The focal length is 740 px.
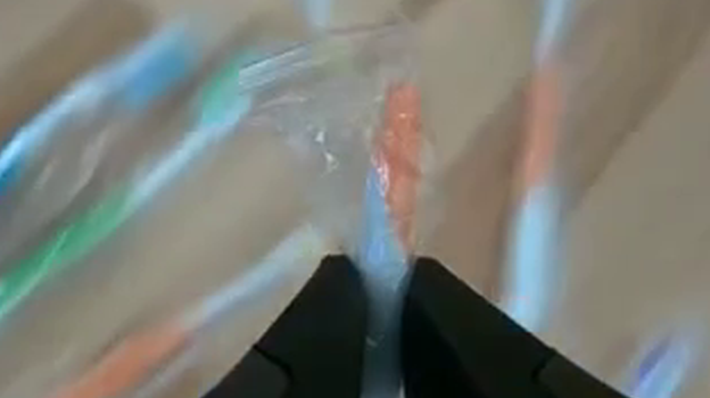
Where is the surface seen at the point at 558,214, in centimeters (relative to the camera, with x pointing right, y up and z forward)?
(7.5, -0.6, 28.0)

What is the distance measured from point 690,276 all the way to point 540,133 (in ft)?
0.265

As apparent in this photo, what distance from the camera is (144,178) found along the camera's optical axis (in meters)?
0.239

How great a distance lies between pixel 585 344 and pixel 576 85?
0.322 feet

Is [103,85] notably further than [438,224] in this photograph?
No

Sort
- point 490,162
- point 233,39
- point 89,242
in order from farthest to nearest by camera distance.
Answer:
point 490,162 → point 233,39 → point 89,242

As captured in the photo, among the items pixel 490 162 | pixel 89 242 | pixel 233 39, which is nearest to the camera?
pixel 89 242

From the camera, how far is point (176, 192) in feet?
0.798

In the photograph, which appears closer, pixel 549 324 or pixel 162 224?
pixel 162 224

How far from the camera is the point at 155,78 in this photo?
0.244 m

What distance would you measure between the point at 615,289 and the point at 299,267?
120 mm

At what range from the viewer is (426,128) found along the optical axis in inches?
10.69

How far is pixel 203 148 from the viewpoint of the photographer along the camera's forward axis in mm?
247

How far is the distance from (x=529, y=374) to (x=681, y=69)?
270 millimetres

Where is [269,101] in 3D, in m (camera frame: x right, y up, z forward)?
(-0.030, 0.034, 0.257)

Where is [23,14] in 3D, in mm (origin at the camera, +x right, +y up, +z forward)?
(-111, 62, 238)

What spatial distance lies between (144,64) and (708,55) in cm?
22.7

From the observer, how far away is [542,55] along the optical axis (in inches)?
11.33

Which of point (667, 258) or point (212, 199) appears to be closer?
point (212, 199)

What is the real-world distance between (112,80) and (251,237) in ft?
0.228

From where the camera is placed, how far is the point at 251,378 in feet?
0.226

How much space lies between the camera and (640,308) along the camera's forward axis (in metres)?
0.284

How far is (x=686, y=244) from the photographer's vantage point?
0.963ft
